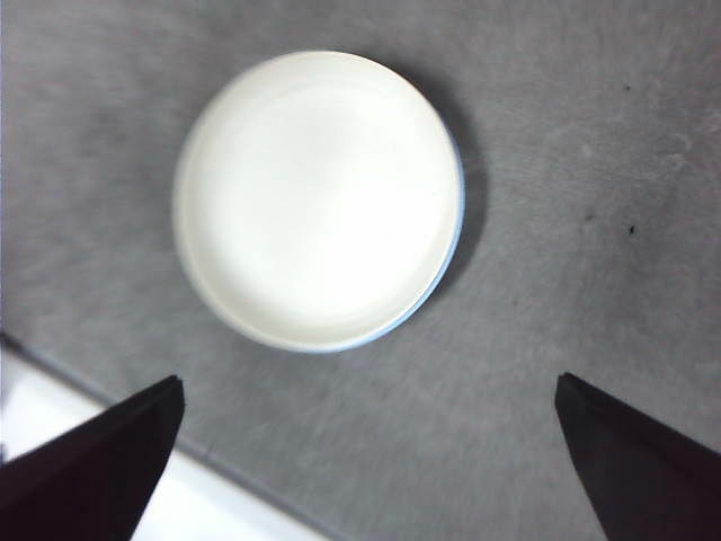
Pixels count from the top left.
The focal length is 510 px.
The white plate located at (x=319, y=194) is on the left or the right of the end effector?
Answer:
left
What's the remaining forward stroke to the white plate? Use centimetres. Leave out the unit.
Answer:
26
